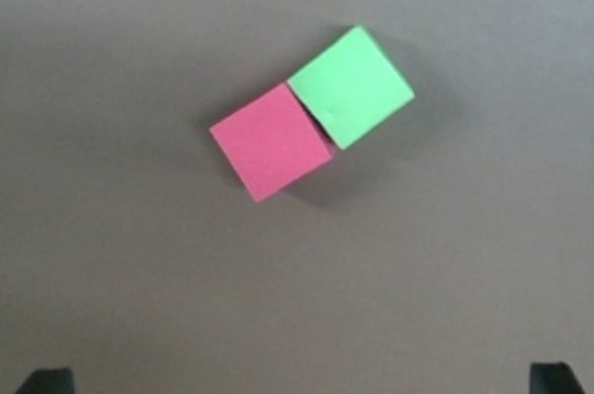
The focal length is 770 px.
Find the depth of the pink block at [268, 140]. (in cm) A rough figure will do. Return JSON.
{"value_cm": 50}
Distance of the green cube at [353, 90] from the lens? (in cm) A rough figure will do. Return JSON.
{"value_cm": 50}
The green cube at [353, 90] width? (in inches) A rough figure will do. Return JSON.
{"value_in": 2}
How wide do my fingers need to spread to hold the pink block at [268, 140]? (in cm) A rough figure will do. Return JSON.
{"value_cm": 6}
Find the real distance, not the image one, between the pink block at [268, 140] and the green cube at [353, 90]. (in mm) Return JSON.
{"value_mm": 65}
